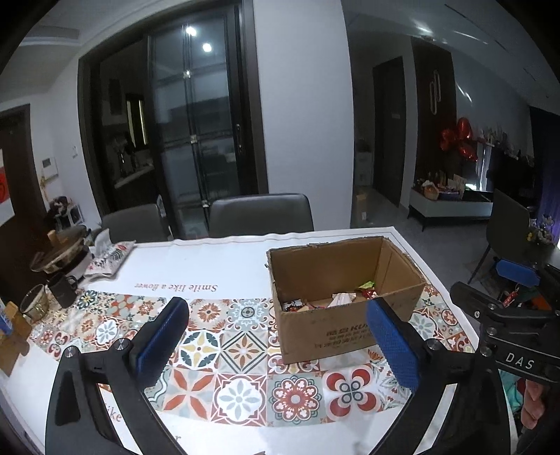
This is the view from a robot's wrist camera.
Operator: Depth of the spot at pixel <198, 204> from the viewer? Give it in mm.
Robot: 1596
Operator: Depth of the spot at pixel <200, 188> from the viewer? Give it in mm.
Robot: 1525
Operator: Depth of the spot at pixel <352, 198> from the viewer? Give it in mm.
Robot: 1498
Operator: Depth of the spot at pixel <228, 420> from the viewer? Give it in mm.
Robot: 237
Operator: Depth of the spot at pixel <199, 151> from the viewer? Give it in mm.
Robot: 1377
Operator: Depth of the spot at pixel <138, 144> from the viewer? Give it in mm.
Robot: 2743
